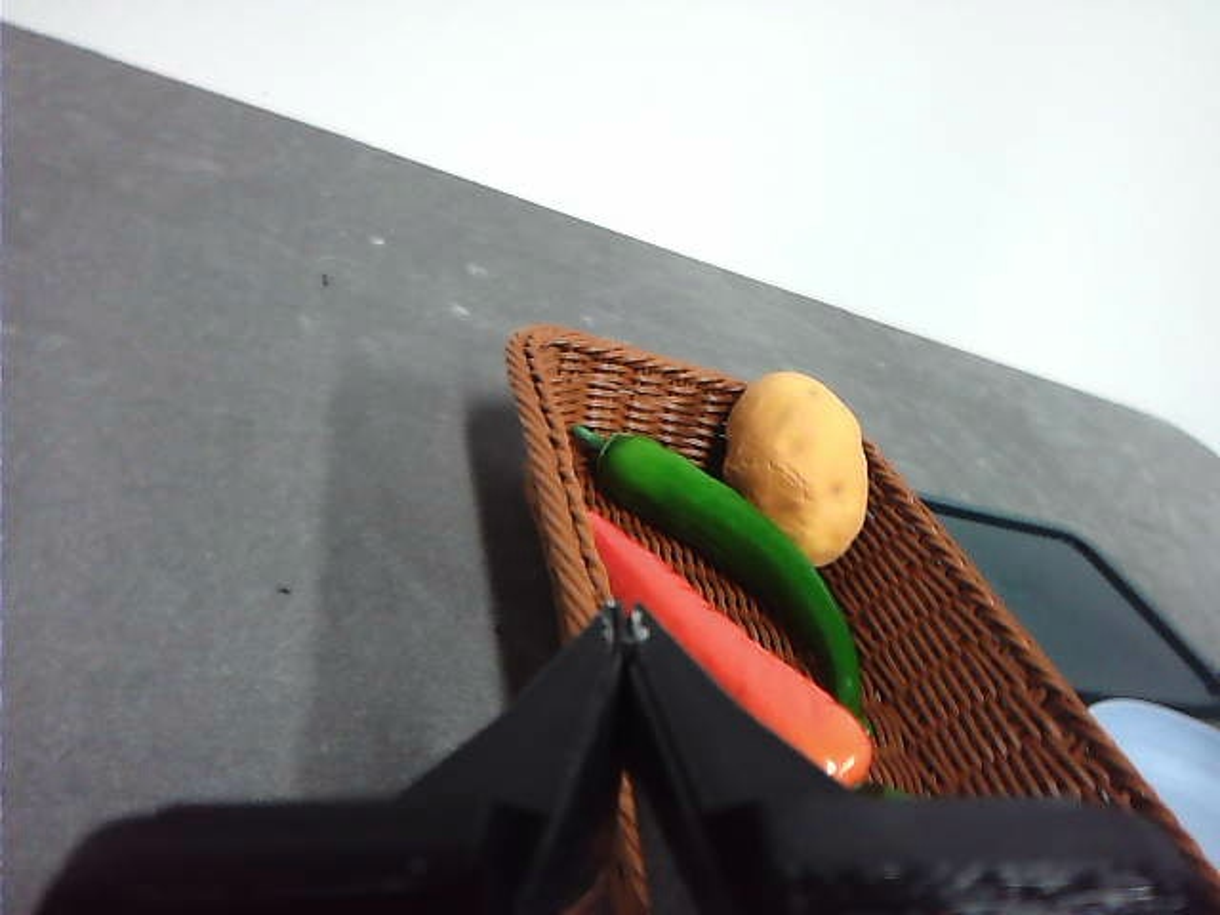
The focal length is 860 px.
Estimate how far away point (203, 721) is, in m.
0.232
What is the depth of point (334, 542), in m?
0.308
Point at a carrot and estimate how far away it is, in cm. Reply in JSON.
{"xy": [782, 696], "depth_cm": 26.2}
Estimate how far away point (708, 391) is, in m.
0.414
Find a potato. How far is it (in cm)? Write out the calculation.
Pixel: (793, 458)
Edges: (740, 399), (864, 515)
Apparent span = √((864 - 740)² + (515 - 399)²) = 170 px
Physical span ≈ 7.5 cm
Depth = focal length × physical span / apparent span = 860 × 7.5 / 170 = 37.9 cm
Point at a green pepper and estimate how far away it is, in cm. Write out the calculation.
Pixel: (641, 475)
Edges: (611, 438), (857, 657)
Apparent span = √((857 - 611)² + (657 - 438)²) = 329 px
Physical span ≈ 13.2 cm
Depth = focal length × physical span / apparent span = 860 × 13.2 / 329 = 34.5 cm
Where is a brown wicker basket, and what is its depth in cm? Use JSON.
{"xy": [976, 715], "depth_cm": 32.0}
